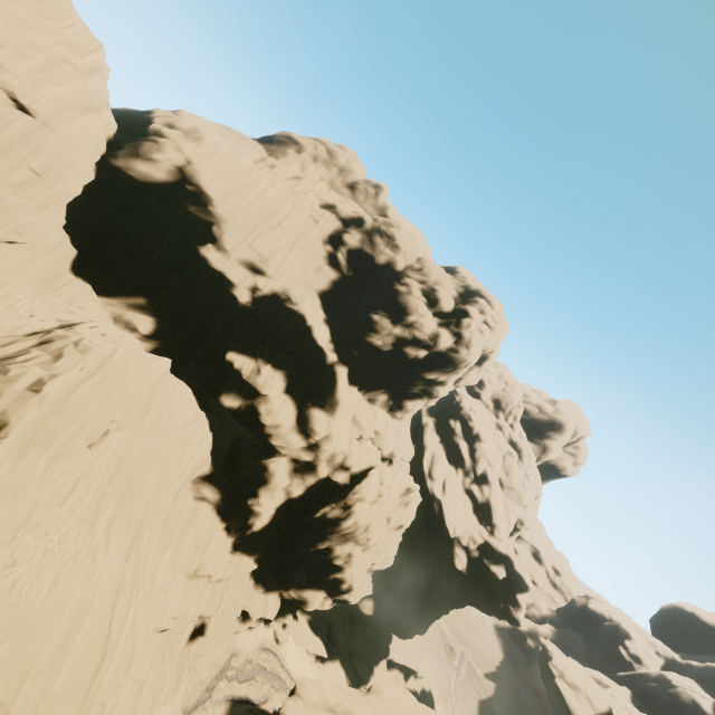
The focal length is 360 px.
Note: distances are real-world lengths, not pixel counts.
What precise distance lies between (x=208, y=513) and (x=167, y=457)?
603cm

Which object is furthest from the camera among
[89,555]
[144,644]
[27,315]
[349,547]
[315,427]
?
[349,547]

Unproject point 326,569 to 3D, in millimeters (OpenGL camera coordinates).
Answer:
(-2707, -18654, -31500)

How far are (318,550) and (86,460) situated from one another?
20568mm

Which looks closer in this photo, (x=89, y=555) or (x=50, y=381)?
(x=89, y=555)

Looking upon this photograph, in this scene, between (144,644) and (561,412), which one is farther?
(561,412)

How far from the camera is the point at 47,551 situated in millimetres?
12070

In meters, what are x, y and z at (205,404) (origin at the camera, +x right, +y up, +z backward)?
(-12.91, -4.02, -30.27)

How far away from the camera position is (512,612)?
140ft

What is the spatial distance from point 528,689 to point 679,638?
44.3 m

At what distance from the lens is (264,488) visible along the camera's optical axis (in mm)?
26562

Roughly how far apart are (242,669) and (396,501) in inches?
670

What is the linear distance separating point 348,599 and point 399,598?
9284 millimetres

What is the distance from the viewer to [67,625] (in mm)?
11188

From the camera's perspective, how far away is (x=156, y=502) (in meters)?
20.9

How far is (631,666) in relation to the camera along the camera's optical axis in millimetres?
62469

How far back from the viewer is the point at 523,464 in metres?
55.3

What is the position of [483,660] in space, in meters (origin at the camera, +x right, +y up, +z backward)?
(22.06, -53.24, -62.75)

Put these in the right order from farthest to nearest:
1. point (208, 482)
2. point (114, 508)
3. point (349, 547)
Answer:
point (349, 547), point (208, 482), point (114, 508)

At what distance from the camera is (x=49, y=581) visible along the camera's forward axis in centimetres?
1148

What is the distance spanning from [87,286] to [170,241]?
6.54 metres

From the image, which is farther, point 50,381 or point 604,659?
point 604,659

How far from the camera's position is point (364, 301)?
113 ft
